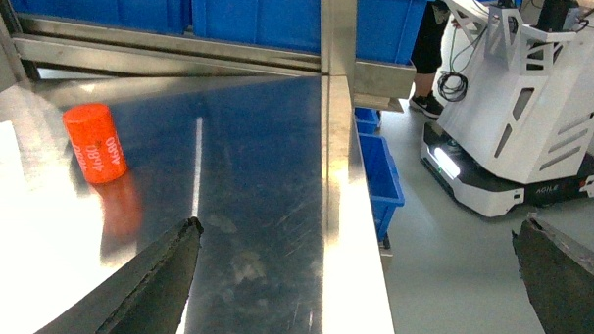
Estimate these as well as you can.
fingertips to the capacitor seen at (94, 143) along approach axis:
29.4 cm.
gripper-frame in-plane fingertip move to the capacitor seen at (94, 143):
26.3 cm to the left, 15.1 cm down.
